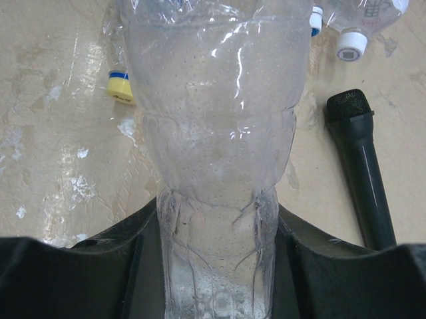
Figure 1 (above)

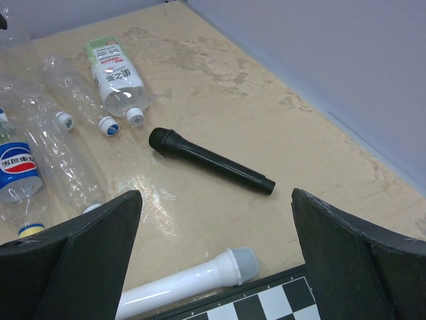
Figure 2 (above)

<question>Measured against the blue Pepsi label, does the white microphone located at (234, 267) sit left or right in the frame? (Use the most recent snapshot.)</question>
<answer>right</answer>
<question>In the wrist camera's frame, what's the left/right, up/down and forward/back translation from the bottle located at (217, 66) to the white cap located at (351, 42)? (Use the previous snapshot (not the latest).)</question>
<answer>142 mm right; 106 mm up; 213 mm forward</answer>
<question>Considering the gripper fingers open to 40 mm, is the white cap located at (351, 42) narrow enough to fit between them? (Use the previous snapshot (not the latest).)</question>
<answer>yes</answer>
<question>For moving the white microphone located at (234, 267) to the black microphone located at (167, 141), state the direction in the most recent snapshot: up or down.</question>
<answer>up</answer>
